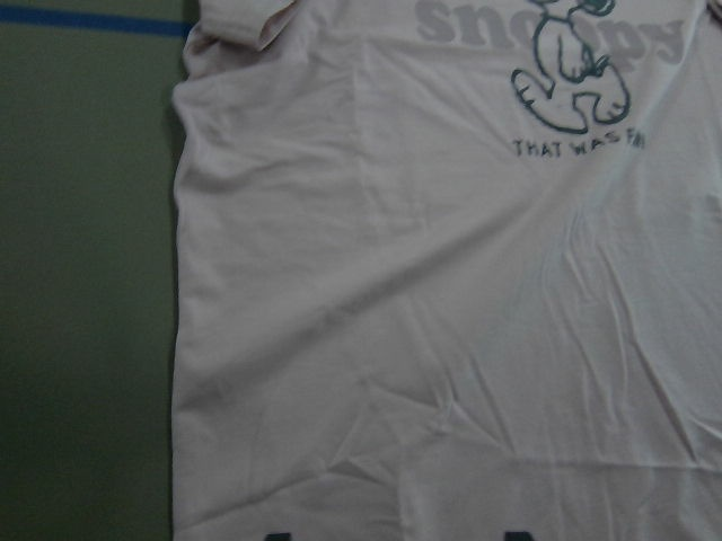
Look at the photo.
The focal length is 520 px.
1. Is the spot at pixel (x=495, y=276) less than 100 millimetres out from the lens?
No
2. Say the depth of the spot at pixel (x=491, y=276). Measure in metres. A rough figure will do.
Roughly 0.30 metres
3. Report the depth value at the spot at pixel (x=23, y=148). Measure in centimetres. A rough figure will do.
Roughly 25 centimetres
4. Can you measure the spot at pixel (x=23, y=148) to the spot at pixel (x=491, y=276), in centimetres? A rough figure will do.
Roughly 25 centimetres
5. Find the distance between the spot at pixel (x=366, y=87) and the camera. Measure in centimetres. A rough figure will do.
Roughly 30 centimetres
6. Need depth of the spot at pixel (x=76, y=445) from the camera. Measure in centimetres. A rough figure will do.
Roughly 22 centimetres
